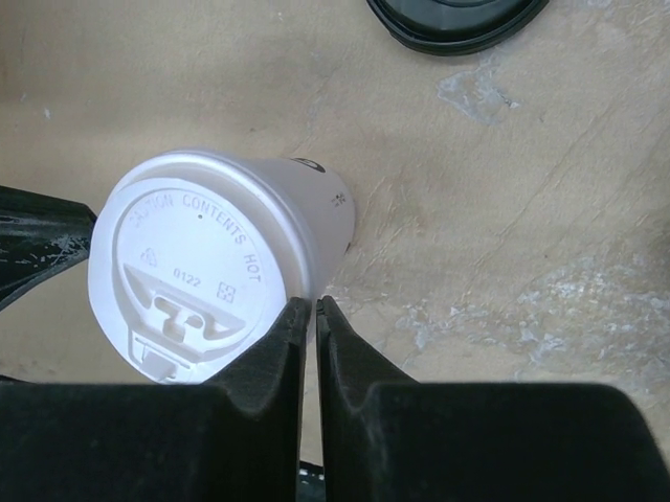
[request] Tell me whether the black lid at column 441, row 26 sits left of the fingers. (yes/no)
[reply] no
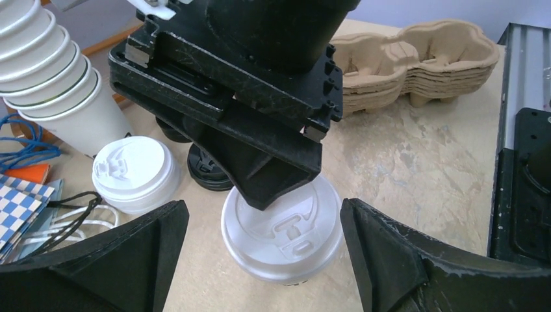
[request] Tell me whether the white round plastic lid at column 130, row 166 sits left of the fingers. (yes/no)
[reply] yes
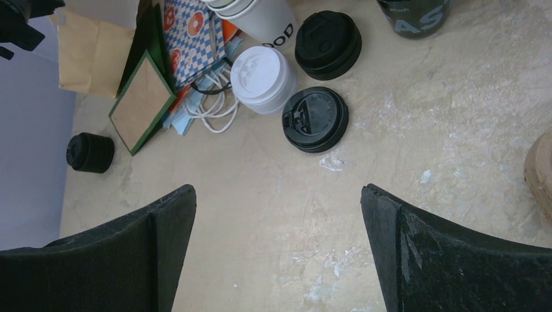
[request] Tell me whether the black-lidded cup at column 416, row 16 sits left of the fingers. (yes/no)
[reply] no
